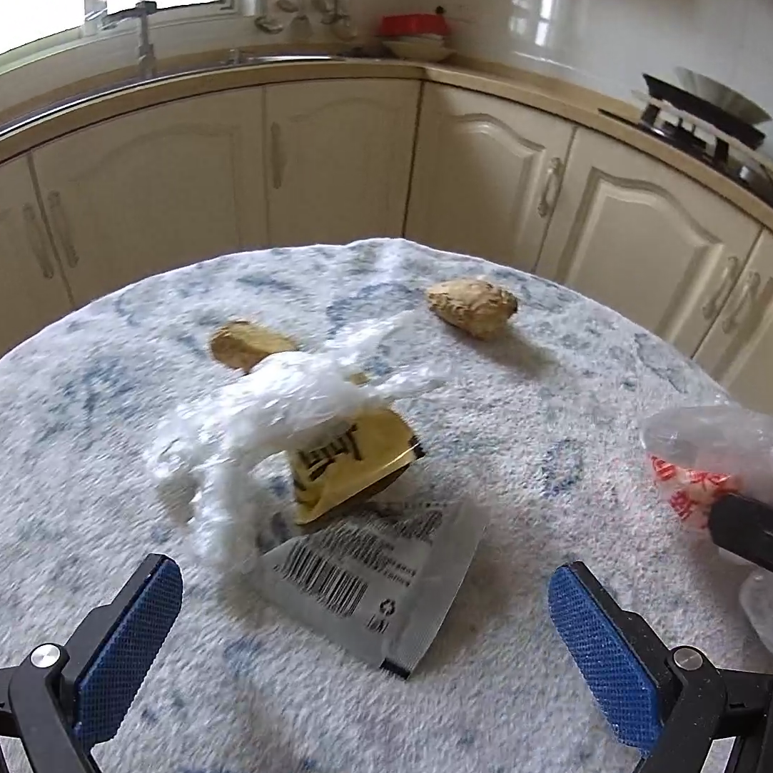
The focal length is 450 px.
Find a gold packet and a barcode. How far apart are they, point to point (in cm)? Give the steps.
Gold packet: at (349, 466), depth ≈ 12.9 cm
Barcode: at (367, 578), depth ≈ 13.1 cm
Offset across the image ≈ 3.4 cm
Depth offset = 13.1 - 12.9 = 0.2 cm
Distance = √(offset across the image² + depth offset²) = √(3.4² + 0.2²) = 3.4 cm
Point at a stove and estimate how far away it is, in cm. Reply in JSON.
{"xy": [677, 141], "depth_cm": 55.9}
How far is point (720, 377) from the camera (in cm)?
68.3
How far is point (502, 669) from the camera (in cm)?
11.5
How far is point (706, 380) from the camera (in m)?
0.210
